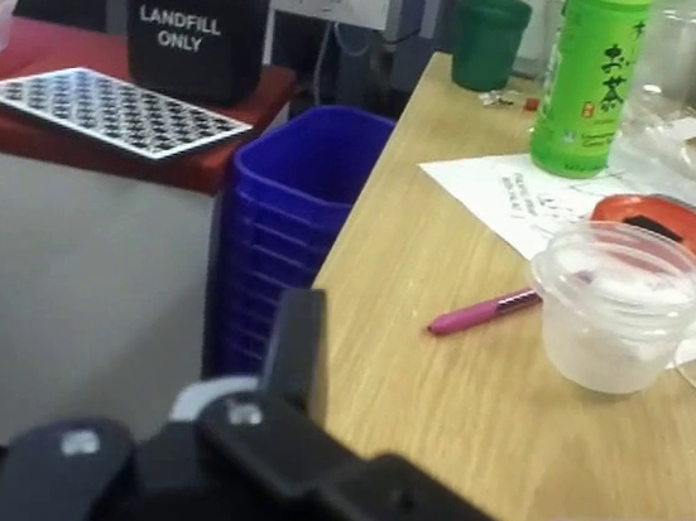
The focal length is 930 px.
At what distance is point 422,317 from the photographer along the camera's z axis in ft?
1.771

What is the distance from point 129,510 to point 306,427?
22 mm

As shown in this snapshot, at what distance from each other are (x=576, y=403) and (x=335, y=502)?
0.420 m

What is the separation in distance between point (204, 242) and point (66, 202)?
16.8 cm

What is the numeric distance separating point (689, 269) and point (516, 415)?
13.2 cm

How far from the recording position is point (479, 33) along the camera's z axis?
86.0 cm

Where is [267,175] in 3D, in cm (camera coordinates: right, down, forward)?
(-9.5, -10.1, 110.9)

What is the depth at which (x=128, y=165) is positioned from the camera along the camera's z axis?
1.050m

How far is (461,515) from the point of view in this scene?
90mm

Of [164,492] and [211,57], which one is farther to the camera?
[211,57]

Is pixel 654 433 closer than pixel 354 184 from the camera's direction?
Yes

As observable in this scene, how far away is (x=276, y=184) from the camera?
103.3 cm

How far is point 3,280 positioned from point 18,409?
0.711 ft

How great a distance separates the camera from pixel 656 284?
1.626ft

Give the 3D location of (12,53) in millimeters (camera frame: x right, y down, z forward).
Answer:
(-446, -277, 1257)

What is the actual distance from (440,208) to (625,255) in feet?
0.573

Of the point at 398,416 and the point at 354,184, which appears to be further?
the point at 354,184

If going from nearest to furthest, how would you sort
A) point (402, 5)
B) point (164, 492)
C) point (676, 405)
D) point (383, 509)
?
point (383, 509)
point (164, 492)
point (676, 405)
point (402, 5)

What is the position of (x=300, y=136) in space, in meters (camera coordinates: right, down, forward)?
(-0.061, -0.160, 1.196)

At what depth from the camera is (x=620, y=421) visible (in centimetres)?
48.0

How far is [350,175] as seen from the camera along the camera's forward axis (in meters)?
1.285

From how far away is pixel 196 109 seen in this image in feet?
3.807

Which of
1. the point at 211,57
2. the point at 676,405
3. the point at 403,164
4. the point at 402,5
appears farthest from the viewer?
the point at 402,5
